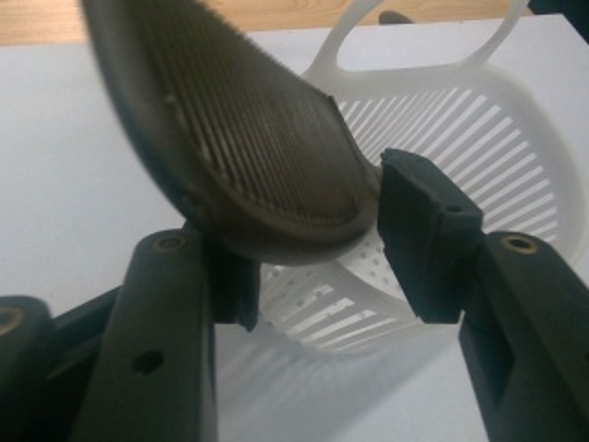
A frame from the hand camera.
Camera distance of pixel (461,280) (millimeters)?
The camera is 85 millimeters from pixel (461,280).
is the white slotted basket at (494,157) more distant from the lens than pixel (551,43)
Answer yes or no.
no
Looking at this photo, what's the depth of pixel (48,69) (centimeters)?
20.8 centimeters, roughly.
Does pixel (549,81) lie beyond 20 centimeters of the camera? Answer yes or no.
yes
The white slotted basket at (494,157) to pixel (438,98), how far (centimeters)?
4.2 centimeters
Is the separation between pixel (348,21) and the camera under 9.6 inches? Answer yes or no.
yes
